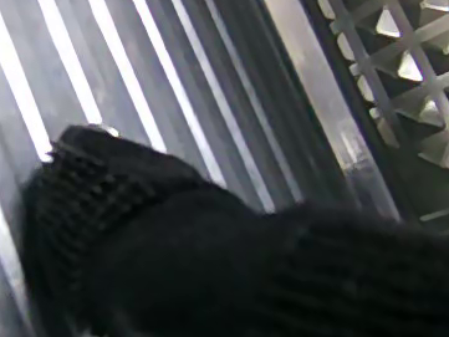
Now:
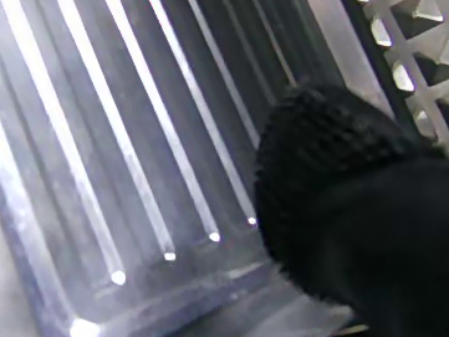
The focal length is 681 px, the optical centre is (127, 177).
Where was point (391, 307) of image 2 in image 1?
on the gripper
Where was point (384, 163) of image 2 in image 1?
on the gripper
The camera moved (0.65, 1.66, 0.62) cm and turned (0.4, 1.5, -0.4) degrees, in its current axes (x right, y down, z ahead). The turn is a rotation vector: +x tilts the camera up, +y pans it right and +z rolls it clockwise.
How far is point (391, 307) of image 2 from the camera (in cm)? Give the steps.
Match in image 1: it moves with the camera, so can't triangulate
Estimated depth ≈ 6.8 cm
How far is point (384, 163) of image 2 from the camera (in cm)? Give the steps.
Match in image 1: it moves with the camera, so can't triangulate
Estimated depth ≈ 7.6 cm
